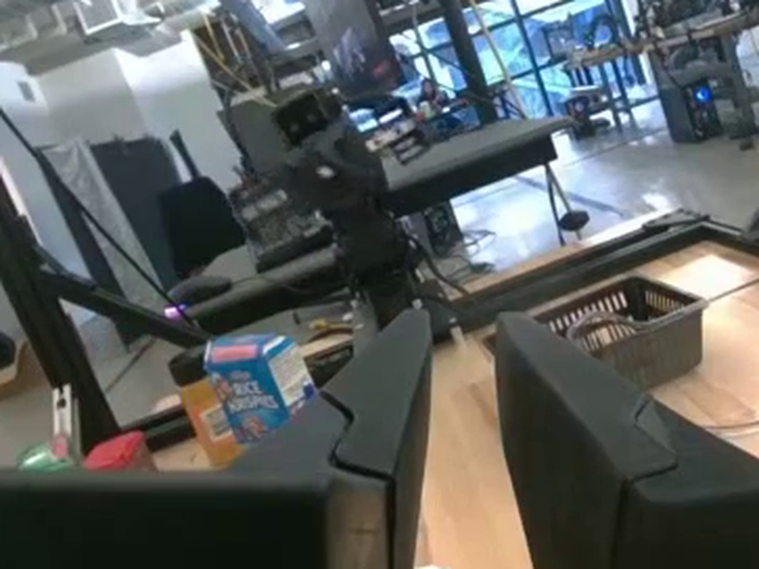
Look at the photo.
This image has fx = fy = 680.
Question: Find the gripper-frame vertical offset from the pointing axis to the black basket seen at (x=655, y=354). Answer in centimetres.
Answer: Down by 21.7 centimetres.

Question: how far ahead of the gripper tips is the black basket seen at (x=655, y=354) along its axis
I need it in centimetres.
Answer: 34.4 centimetres.

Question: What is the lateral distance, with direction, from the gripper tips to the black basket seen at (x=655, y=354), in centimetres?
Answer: Right by 17.1 centimetres.

